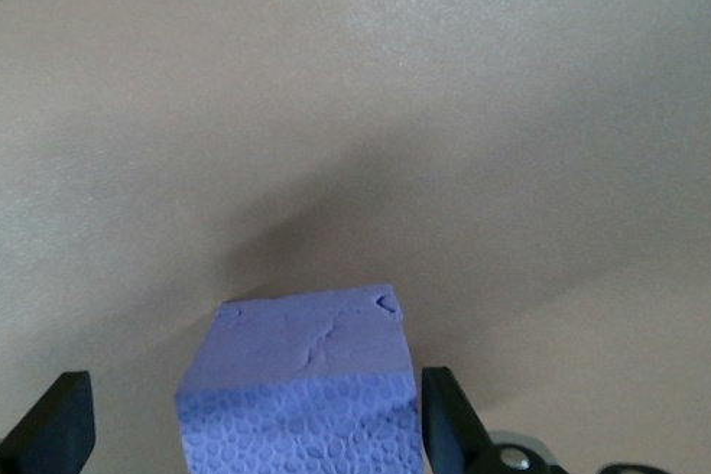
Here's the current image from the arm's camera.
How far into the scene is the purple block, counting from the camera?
0.133 metres.
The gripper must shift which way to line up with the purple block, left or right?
The purple block? right.
